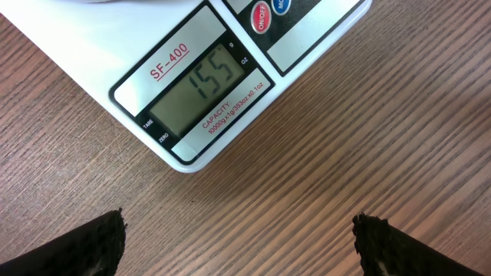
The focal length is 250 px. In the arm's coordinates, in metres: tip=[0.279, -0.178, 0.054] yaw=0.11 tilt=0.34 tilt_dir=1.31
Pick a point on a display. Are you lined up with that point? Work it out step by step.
Display: pixel (198, 90)
Going straight down, the gripper lands at: (232, 176)
Error right in the image ~ -0.019 m
Error up in the image ~ 0.052 m
Image right, in the arm's axes = (cos(yaw), sin(yaw)) = (cos(0.11), sin(0.11)) = (0.994, 0.110)
Image up, in the arm's axes = (-sin(yaw), cos(yaw)) = (-0.110, 0.994)
Move = error right * image right + error up * image up = -0.019 * (0.994, 0.110) + 0.052 * (-0.110, 0.994) = (-0.025, 0.050) m
Target = tip + move = (0.279, -0.178) + (-0.025, 0.050) = (0.254, -0.128) m
Length of the move = sqrt((-0.025)**2 + 0.050**2) = 0.056 m
Lined up (within 0.02 m)? 0.056 >= 0.02, so no
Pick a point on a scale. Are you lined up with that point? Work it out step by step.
Scale: pixel (185, 64)
Going straight down, the gripper lands at: (232, 176)
Error right in the image ~ -0.025 m
Error up in the image ~ 0.065 m
Image right, in the arm's axes = (cos(yaw), sin(yaw)) = (cos(0.11), sin(0.11)) = (0.994, 0.110)
Image up, in the arm's axes = (-sin(yaw), cos(yaw)) = (-0.110, 0.994)
Move = error right * image right + error up * image up = -0.025 * (0.994, 0.110) + 0.065 * (-0.110, 0.994) = (-0.032, 0.062) m
Target = tip + move = (0.279, -0.178) + (-0.032, 0.062) = (0.247, -0.116) m
Length of the move = sqrt((-0.032)**2 + 0.062**2) = 0.070 m
Lined up (within 0.02 m)? 0.070 >= 0.02, so no
